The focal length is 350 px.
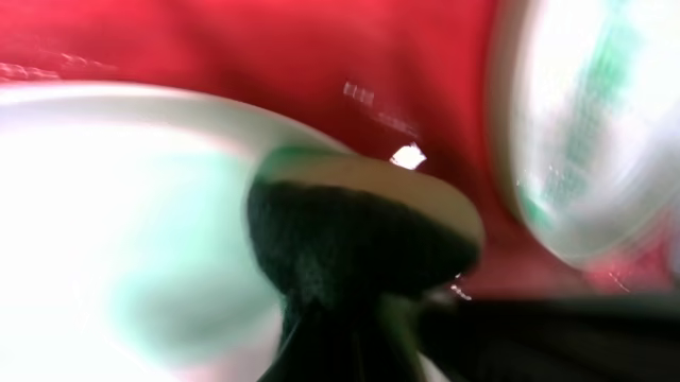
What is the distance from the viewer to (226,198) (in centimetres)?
9.8

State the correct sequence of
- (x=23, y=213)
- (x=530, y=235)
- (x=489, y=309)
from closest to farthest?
(x=23, y=213)
(x=489, y=309)
(x=530, y=235)

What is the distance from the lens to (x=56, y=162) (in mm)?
78

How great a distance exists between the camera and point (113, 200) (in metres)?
0.086

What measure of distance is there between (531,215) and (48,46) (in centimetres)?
17.9

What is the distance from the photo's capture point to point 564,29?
0.422 ft

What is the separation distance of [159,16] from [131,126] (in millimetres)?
27

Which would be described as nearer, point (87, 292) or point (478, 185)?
point (87, 292)

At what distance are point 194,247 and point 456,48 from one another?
111 mm

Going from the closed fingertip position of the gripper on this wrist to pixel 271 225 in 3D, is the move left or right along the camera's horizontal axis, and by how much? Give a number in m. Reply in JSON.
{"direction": "left", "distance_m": 0.019}

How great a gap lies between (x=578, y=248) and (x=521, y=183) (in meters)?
0.068

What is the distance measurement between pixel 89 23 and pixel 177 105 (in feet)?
0.079

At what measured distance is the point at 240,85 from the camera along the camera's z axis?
3.67 inches

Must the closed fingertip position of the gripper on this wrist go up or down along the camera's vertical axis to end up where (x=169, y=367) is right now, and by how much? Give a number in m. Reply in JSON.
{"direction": "down", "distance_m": 0.021}

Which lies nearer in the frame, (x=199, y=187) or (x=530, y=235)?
(x=199, y=187)

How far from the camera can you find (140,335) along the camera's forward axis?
0.099 metres

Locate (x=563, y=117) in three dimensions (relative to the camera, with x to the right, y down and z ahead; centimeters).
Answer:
(9.7, -3.2, 14.8)

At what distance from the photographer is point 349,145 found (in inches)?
4.43

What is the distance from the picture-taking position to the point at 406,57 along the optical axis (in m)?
0.116

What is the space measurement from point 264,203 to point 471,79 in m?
0.091

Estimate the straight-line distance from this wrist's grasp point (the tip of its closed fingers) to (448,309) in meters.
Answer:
0.038

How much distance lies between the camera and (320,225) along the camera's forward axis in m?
0.093

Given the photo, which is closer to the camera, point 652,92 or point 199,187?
point 199,187

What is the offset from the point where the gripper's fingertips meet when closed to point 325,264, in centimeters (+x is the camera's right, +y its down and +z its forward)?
(-0.3, -1.5, -0.7)

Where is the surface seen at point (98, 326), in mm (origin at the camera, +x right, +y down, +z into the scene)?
(-66, 37, 93)

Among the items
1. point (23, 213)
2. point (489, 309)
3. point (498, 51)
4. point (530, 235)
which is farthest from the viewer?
point (530, 235)

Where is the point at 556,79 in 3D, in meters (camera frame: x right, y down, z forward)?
(0.087, -0.045, 0.137)
